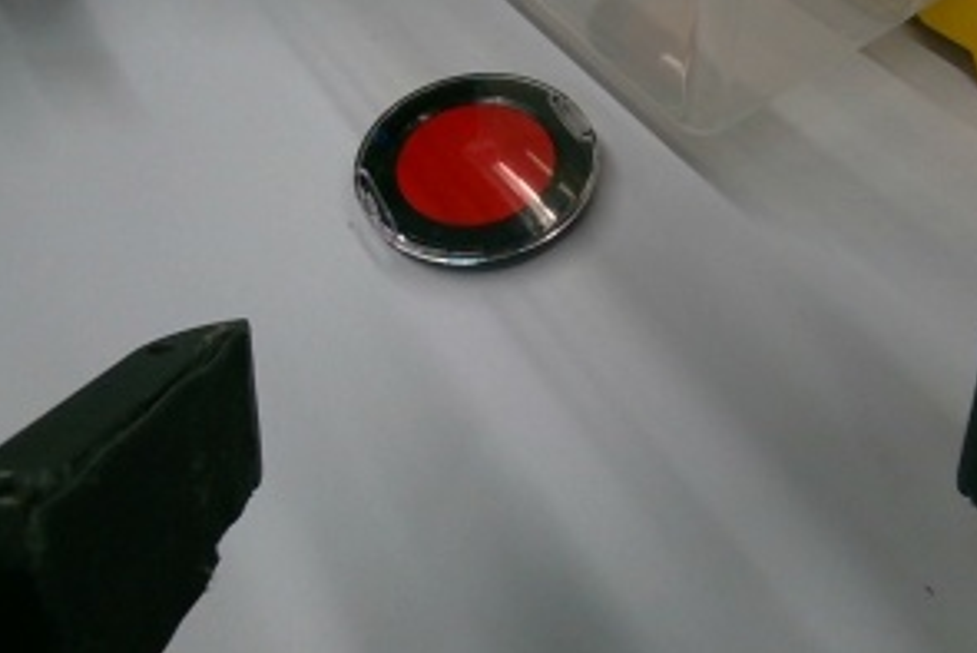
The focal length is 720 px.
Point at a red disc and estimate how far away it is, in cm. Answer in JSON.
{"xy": [475, 167], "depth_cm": 18.3}
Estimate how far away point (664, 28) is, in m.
0.217
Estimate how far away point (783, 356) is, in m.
0.157
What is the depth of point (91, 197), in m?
0.198
